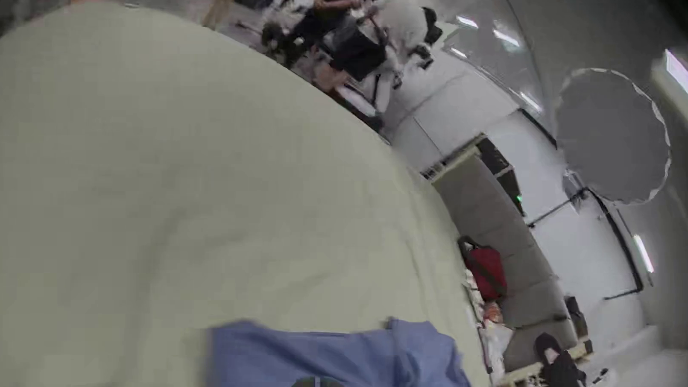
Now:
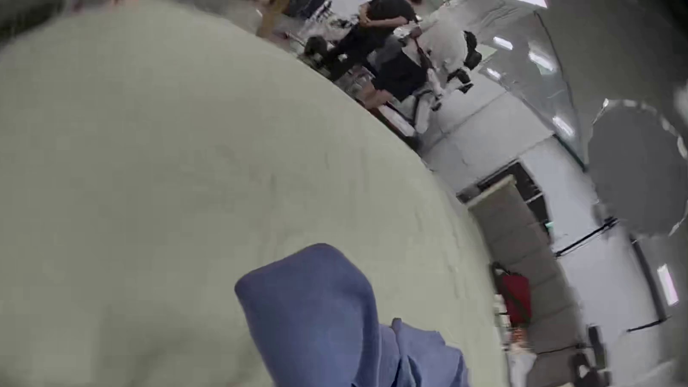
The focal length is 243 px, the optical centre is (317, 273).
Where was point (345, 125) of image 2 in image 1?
[286, 100]
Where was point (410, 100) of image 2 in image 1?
[369, 80]
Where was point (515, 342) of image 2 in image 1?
[489, 318]
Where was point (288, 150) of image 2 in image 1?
[205, 127]
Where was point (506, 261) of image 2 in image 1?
[475, 234]
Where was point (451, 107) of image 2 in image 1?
[412, 85]
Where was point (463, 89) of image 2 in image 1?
[424, 65]
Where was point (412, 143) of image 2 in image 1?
[373, 123]
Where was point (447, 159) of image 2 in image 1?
[410, 137]
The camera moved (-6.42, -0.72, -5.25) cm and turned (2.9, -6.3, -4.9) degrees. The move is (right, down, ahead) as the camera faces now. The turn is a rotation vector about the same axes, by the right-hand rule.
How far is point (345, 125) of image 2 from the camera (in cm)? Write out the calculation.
In image 1: (286, 100)
Lens distortion: too large to triangulate
Estimated depth ≈ 61.1 cm
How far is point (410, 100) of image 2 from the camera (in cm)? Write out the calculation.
In image 1: (369, 80)
Lens distortion: too large to triangulate
Estimated depth ≈ 218.5 cm
